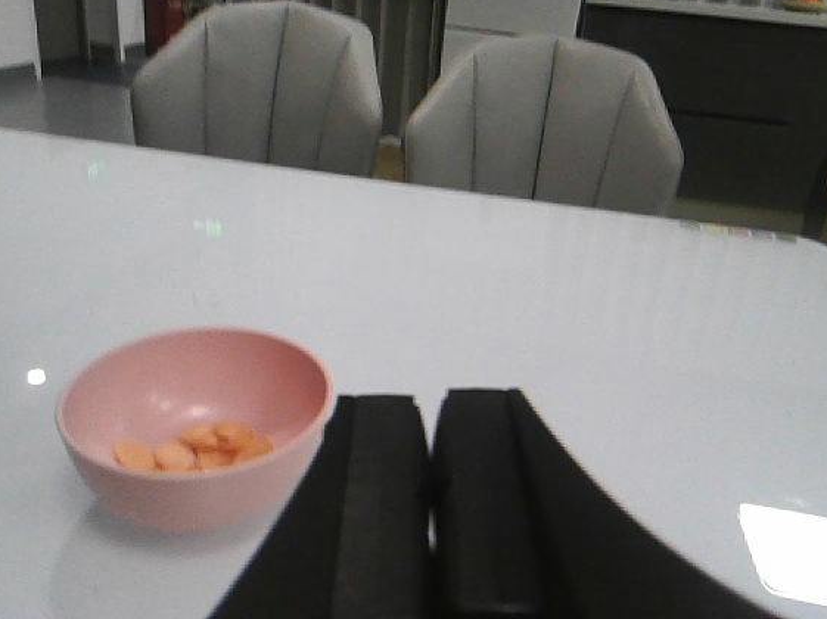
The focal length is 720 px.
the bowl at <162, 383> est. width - 5.1 inches.
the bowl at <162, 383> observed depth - 16.7 inches.
